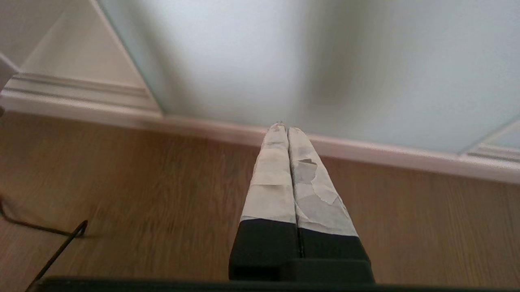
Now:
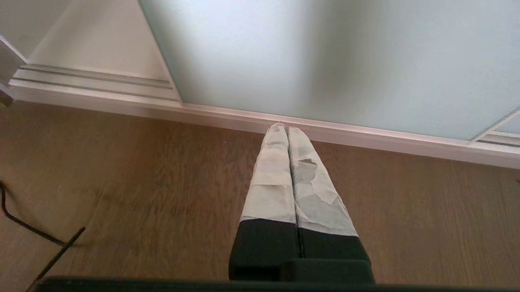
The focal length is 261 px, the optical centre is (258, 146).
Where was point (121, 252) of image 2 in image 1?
[116, 271]
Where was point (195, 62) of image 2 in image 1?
[192, 77]
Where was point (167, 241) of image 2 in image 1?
[163, 260]
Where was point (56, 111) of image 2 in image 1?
[49, 122]
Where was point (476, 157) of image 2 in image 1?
[482, 172]
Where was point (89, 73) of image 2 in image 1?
[83, 83]
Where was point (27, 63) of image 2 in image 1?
[20, 73]
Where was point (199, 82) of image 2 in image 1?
[196, 95]
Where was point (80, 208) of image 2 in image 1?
[73, 225]
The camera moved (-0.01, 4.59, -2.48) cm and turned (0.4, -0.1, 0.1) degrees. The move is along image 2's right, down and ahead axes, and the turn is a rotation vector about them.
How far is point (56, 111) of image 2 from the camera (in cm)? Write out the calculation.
Match in image 1: (49, 122)
Lens distortion: small
With the camera's turn undone = (49, 122) rotated by (-0.4, 0.1, -0.1) degrees = (50, 124)
Disparity in y = 124 - 111 = 13 px
Pixels from centre = 124 - 146 = -22 px
Depth = (focal length * move down - pixels from centre * move ahead) / disparity = (261 * 4.59 - (-22) * (-2.48)) / 13 = (1197.99 - 54.56) / 13 = 1143.43 / 13 = 88.0 cm
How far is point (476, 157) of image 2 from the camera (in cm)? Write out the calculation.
Match in image 1: (482, 172)
Lens distortion: too large to triangulate
Depth ~ 77.6 cm
